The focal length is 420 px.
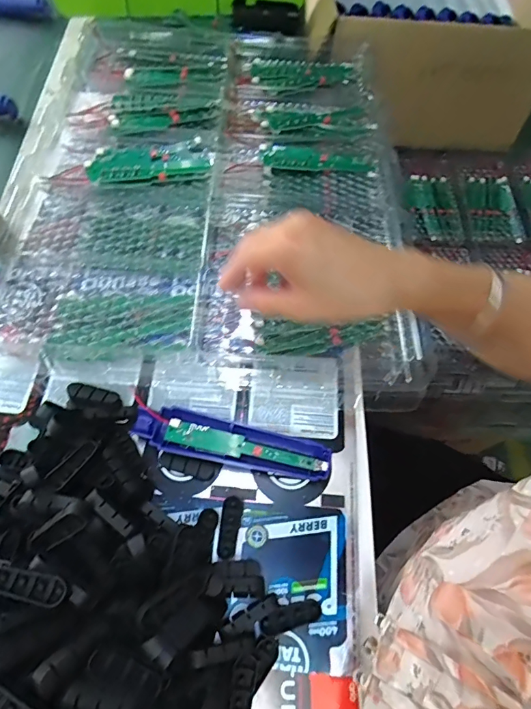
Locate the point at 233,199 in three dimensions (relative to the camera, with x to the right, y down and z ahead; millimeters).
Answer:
(-40, -190, 511)

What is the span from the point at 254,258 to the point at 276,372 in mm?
140

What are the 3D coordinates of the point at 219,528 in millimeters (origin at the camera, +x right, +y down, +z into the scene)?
(-38, 143, 344)

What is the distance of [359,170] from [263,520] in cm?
43.1

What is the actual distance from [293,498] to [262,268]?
198mm

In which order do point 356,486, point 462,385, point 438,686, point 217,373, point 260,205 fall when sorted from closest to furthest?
point 438,686
point 356,486
point 217,373
point 260,205
point 462,385

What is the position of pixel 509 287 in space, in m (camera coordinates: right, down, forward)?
(0.177, -0.049, 0.302)

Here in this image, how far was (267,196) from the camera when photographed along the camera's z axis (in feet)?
1.664

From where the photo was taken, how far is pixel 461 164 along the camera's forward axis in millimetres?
787

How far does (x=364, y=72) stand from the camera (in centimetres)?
63.2

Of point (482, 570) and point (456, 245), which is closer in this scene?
point (482, 570)

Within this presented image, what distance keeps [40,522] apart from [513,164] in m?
0.908

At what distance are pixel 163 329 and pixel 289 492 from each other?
0.192m

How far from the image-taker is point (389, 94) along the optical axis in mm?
1043

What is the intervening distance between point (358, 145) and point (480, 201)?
12.31 inches

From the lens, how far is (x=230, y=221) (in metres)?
0.508

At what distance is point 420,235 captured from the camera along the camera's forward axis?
27.42 inches

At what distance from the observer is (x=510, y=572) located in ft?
0.711

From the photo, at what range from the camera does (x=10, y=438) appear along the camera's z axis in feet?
1.220

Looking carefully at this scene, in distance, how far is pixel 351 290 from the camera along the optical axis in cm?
27.6

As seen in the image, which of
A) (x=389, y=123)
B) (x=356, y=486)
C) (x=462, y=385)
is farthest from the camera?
(x=389, y=123)

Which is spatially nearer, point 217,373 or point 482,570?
point 482,570

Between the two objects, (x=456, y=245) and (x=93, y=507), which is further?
(x=456, y=245)
